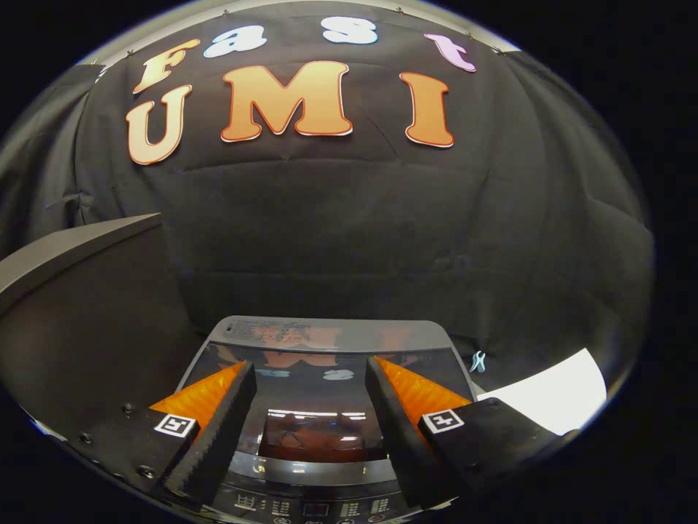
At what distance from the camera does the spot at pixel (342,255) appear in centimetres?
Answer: 70.6 cm.
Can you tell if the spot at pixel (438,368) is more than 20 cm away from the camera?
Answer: Yes.
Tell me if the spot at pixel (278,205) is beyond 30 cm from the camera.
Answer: Yes.
